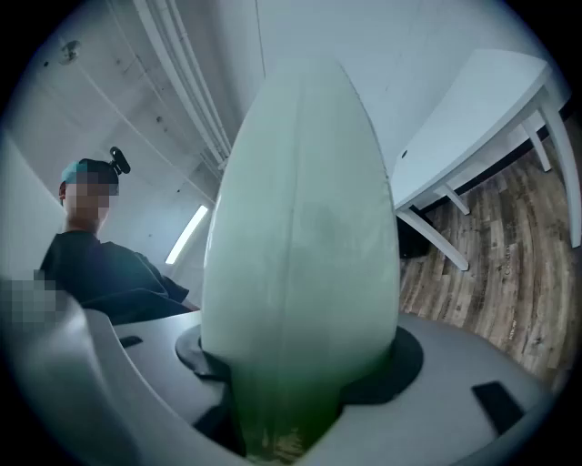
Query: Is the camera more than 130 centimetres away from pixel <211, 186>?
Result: Yes
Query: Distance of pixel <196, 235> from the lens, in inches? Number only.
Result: 121.7
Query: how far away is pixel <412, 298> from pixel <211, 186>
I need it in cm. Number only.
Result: 381.4
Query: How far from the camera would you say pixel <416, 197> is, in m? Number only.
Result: 0.437
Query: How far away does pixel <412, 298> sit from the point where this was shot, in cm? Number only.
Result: 84.7
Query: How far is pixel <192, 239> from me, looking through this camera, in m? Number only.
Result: 3.010
